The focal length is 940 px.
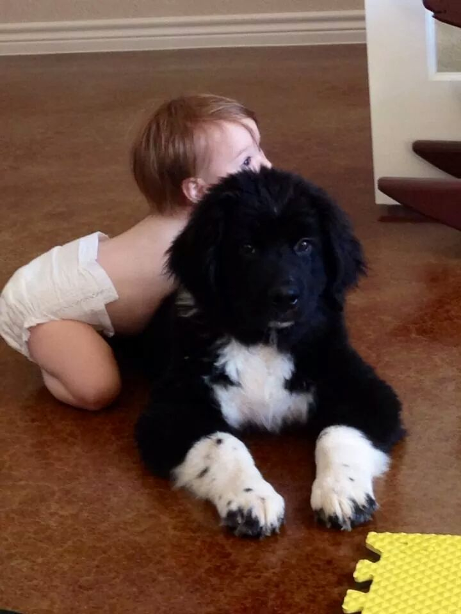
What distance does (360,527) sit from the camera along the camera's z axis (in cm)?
157

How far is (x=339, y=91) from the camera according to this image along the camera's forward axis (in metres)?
4.40

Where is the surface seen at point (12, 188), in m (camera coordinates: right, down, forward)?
(-0.81, -0.44, 3.49)

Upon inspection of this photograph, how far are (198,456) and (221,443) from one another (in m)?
0.05

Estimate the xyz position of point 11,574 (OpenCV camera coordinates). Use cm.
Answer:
(-36, 44, 155)

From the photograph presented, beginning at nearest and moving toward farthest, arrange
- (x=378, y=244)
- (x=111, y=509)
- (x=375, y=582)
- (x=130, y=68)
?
(x=375, y=582) → (x=111, y=509) → (x=378, y=244) → (x=130, y=68)

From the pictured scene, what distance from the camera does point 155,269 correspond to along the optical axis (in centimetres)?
209

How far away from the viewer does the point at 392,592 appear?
1396 mm

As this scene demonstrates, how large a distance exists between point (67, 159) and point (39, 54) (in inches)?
85.7

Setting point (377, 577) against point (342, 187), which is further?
point (342, 187)

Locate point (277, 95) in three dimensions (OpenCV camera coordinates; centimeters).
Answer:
(22, -100, 444)

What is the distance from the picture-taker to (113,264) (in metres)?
2.09

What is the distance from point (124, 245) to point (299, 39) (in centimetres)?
363

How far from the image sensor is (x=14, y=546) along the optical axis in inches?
64.0

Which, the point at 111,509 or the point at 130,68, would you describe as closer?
the point at 111,509

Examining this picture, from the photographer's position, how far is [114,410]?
206 centimetres

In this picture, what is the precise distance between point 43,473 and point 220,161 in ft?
2.53

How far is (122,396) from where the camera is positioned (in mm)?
2111

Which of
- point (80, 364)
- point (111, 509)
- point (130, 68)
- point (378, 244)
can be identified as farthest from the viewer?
point (130, 68)

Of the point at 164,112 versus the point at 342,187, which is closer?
the point at 164,112

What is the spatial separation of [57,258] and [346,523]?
3.07 ft

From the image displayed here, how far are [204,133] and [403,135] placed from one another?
3.31 ft

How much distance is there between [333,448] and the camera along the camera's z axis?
1.66 m
